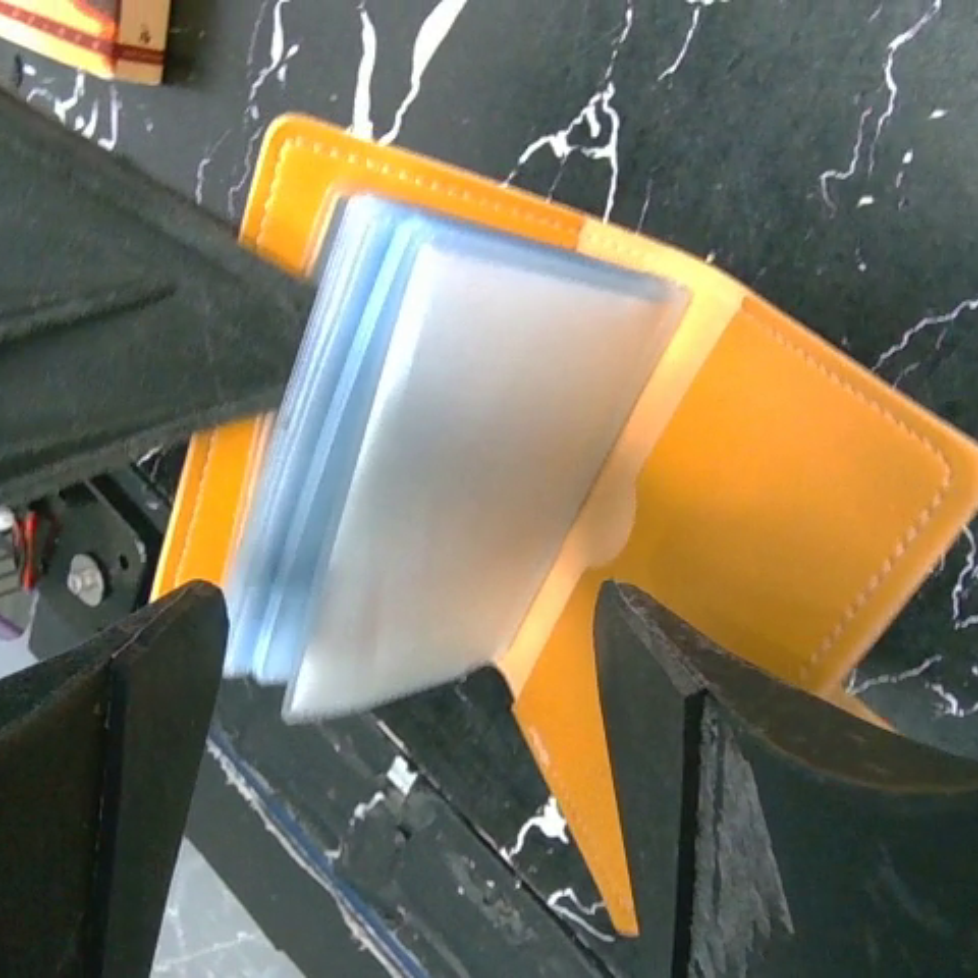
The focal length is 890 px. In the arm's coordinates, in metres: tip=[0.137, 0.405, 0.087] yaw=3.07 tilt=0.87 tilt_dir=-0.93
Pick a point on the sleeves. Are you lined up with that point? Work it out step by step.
Sleeves: at (481, 449)
Going straight down, the gripper lands at: (471, 571)
Gap right in the picture ≈ 0.005 m
Gap up in the picture ≈ 0.024 m
Picture right, in the arm's axes = (cos(yaw), sin(yaw)) = (cos(3.07), sin(3.07)) = (-0.997, 0.072)
Picture up, in the arm's axes = (-sin(yaw), cos(yaw)) = (-0.072, -0.997)
Move = gap right × picture right + gap up × picture up = 0.005 × (-0.997, 0.072) + 0.024 × (-0.072, -0.997) = (-0.007, -0.024) m
New position = tip + move = (0.137, 0.405) + (-0.007, -0.024) = (0.130, 0.381) m
Length of the move = √((-0.007)² + (-0.024)²) = 0.025 m
Lined up (within 0.02 m)? 0.025 ≥ 0.02, so no
